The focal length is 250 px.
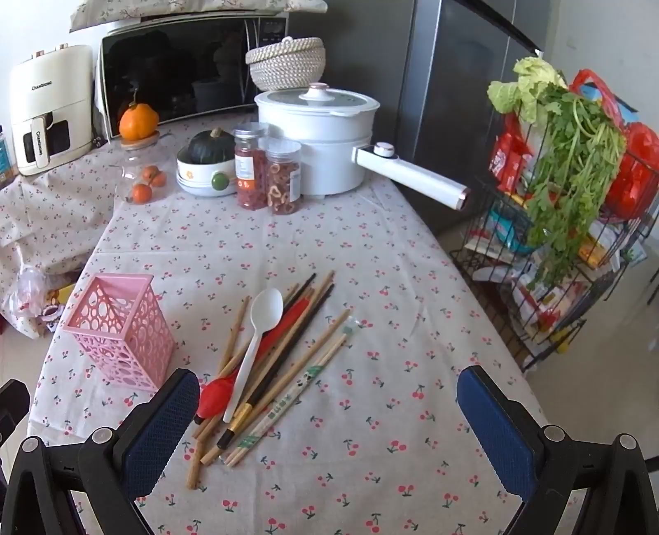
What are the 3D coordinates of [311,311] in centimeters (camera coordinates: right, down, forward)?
(-2.3, 4.3, 37.2)

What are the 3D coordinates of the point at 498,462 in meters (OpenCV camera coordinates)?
(0.051, 0.056, 0.070)

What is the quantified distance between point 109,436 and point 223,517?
20.3 cm

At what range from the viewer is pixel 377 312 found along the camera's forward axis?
0.382 m

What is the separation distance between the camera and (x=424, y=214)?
3.050 feet

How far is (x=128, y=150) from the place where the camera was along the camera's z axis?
46.5 centimetres

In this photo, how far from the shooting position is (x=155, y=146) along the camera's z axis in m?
0.493

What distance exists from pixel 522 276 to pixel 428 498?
420mm

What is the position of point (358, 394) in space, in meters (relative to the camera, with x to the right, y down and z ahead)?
(0.028, 0.119, 0.294)

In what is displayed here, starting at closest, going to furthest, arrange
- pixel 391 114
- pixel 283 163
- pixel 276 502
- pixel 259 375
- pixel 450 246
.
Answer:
pixel 276 502 < pixel 259 375 < pixel 283 163 < pixel 391 114 < pixel 450 246

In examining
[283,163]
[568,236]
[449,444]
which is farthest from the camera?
[283,163]

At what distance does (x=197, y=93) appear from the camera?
584 mm

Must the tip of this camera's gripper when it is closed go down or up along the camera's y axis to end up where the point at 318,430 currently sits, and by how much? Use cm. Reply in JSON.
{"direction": "down", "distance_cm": 10.8}

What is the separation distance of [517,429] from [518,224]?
503mm

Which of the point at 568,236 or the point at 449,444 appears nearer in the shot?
the point at 449,444

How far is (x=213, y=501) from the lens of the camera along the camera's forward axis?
195mm

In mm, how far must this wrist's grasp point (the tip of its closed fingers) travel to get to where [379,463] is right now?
174

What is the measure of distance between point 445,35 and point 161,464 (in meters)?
0.823

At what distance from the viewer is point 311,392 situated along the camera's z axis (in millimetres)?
292

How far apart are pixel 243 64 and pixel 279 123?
0.326 m

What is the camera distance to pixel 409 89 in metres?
0.619

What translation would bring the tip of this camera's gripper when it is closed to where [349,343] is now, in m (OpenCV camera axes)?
(0.021, 0.040, 0.213)

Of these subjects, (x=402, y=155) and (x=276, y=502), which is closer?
(x=276, y=502)

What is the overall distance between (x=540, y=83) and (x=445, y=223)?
80.4 centimetres

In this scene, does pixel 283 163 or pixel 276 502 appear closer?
pixel 276 502

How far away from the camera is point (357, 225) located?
0.522 meters

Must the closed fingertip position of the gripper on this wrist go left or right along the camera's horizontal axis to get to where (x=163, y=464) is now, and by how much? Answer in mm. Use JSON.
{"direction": "left", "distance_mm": 54}
